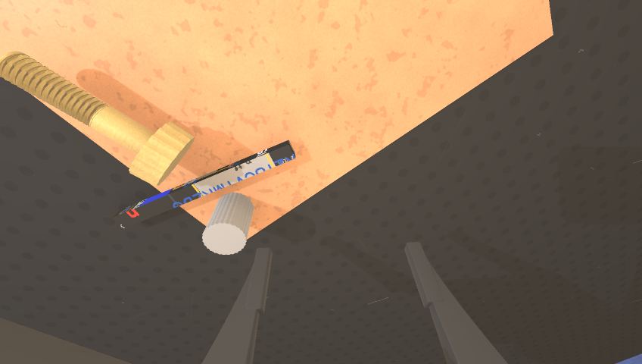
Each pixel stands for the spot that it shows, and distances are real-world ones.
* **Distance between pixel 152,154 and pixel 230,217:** 4.4 cm
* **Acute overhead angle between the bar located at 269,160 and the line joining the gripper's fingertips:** 20 degrees
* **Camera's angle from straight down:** 30 degrees
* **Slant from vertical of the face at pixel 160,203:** 90 degrees
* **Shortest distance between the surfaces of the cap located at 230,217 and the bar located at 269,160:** 0.7 cm
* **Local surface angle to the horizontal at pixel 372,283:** 0 degrees
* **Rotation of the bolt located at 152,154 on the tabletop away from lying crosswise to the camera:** 42 degrees
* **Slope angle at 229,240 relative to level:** 0 degrees
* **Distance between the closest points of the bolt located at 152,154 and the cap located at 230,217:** 2.8 cm
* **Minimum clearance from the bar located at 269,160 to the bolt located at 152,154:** 1.0 cm
